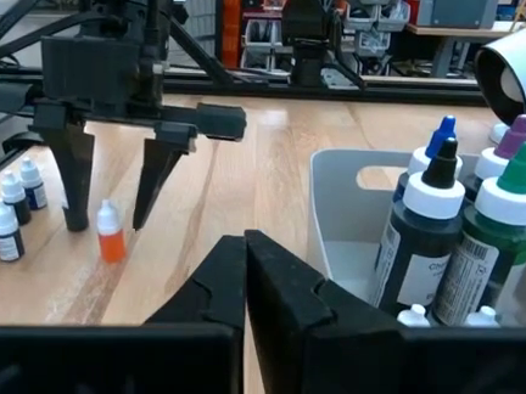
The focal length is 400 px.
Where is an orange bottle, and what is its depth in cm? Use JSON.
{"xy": [110, 229], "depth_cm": 29.0}
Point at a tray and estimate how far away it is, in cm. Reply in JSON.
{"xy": [347, 207], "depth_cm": 30.4}
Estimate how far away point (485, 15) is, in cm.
189.4
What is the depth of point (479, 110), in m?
0.618
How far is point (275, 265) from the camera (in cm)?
8.2
